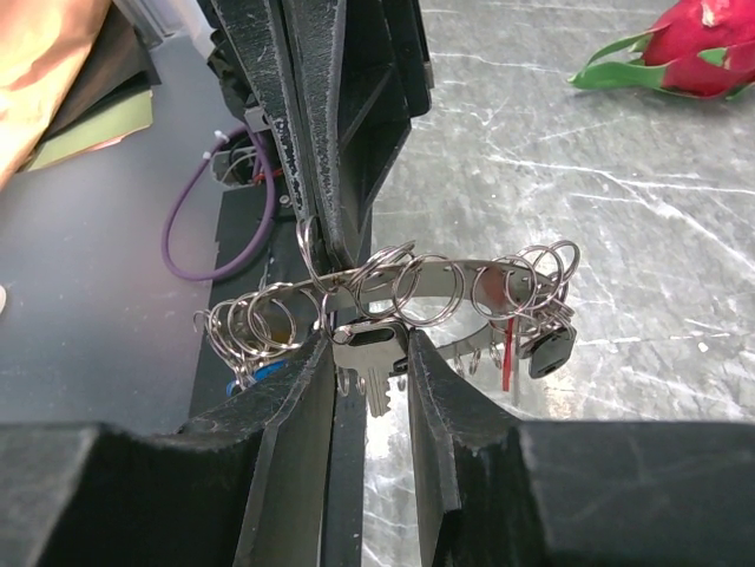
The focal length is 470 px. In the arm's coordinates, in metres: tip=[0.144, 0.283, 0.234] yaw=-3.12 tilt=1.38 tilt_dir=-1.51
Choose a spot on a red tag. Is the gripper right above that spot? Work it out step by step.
Red tag: pixel (507, 352)
Spot straight below the gripper: (374, 345)
Offset right in the picture ≈ 0.045 m
Offset up in the picture ≈ 0.011 m
Picture right, in the arm's axes = (cos(yaw), sin(yaw)) = (cos(-3.12), sin(-3.12)) = (-1.000, -0.022)
Picture up, in the arm's axes = (-sin(yaw), cos(yaw)) = (0.022, -1.000)
Move = offset right × picture right + offset up × picture up = 0.045 × (-1.000, -0.022) + 0.011 × (0.022, -1.000) = (-0.045, -0.012) m
Goal = tip + move = (0.144, 0.283) + (-0.045, -0.012) = (0.099, 0.271) m
Distance to move = √((-0.045)² + (-0.012)²) = 0.047 m
Lined up (within 0.02 m)? 0.047 ≥ 0.02, so no
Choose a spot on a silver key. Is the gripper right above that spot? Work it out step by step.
Silver key: pixel (374, 360)
Spot straight below the gripper: (374, 345)
Offset right in the picture ≈ -0.001 m
Offset up in the picture ≈ -0.003 m
Picture right, in the arm's axes = (cos(yaw), sin(yaw)) = (cos(-3.12), sin(-3.12)) = (-1.000, -0.022)
Picture up, in the arm's axes = (-sin(yaw), cos(yaw)) = (0.022, -1.000)
Move = offset right × picture right + offset up × picture up = -0.001 × (-1.000, -0.022) + (-0.003) × (0.022, -1.000) = (0.001, 0.003) m
Goal = tip + move = (0.144, 0.283) + (0.001, 0.003) = (0.145, 0.286) m
Distance to move = √(0.001² + 0.003²) = 0.003 m
Lined up (within 0.02 m)? 0.003 < 0.02, so yes
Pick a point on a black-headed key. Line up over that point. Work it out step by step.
Black-headed key: pixel (546, 349)
Spot straight below the gripper: (374, 345)
Offset right in the picture ≈ 0.062 m
Offset up in the picture ≈ 0.013 m
Picture right, in the arm's axes = (cos(yaw), sin(yaw)) = (cos(-3.12), sin(-3.12)) = (-1.000, -0.022)
Picture up, in the arm's axes = (-sin(yaw), cos(yaw)) = (0.022, -1.000)
Move = offset right × picture right + offset up × picture up = 0.062 × (-1.000, -0.022) + 0.013 × (0.022, -1.000) = (-0.062, -0.014) m
Goal = tip + move = (0.144, 0.283) + (-0.062, -0.014) = (0.082, 0.269) m
Distance to move = √((-0.062)² + (-0.014)²) = 0.064 m
Lined up already (within 0.02 m)? 0.064 ≥ 0.02, so no
